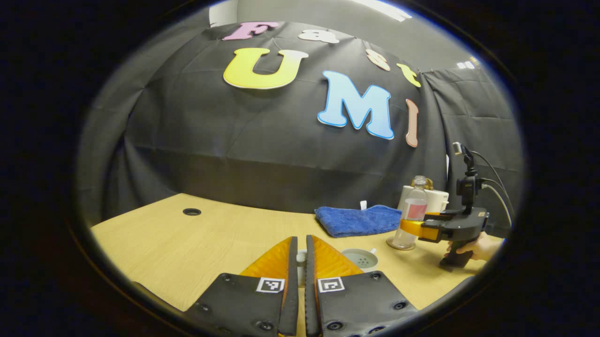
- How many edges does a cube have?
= A cube has twelve edges.
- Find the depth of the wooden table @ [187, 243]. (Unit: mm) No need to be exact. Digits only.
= 201
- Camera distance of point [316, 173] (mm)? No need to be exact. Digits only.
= 553
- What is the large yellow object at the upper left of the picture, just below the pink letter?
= It is a yellow cutout of the letter U.
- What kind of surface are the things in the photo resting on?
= A light wooden table
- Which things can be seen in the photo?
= There are colorful letters on a black curtain, a blue towel, a clear bottle, a white cup, a table, and two grippers, one of them held by a hand.
